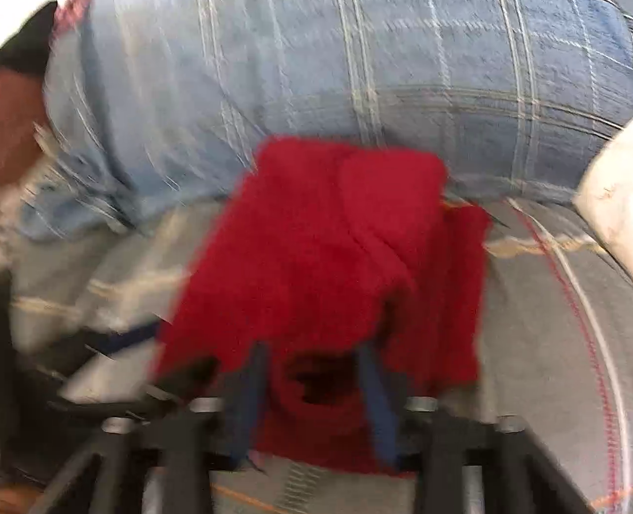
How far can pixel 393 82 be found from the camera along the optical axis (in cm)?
23.6

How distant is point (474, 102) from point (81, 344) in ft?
1.215

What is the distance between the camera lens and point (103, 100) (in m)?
0.348

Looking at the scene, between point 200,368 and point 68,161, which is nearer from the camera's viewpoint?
point 200,368

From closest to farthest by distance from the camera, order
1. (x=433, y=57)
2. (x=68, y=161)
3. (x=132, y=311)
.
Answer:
(x=433, y=57) < (x=132, y=311) < (x=68, y=161)

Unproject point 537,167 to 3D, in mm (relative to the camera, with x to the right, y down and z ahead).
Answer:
(216, -89, 230)

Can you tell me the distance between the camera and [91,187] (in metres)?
0.380

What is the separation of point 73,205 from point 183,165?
0.232 meters

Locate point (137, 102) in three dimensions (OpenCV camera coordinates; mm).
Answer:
(-246, -217, 327)

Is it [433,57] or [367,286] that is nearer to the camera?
[367,286]

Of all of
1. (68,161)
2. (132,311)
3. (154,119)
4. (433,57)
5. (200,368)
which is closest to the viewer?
(200,368)

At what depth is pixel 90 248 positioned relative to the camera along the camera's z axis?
38.8 cm

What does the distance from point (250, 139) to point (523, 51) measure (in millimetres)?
293

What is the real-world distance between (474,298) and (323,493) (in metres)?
0.146

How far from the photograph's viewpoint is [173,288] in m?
0.290

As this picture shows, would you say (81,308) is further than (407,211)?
Yes

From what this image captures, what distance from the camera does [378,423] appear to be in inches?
2.94

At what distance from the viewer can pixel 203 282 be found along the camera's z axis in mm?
197

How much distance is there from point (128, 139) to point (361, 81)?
338mm

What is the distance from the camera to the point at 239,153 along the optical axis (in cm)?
32.5

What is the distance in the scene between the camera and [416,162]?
0.209 m

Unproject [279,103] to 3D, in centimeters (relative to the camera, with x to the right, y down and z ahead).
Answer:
(-3.6, -15.7, 27.9)

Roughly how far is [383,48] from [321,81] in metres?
0.068
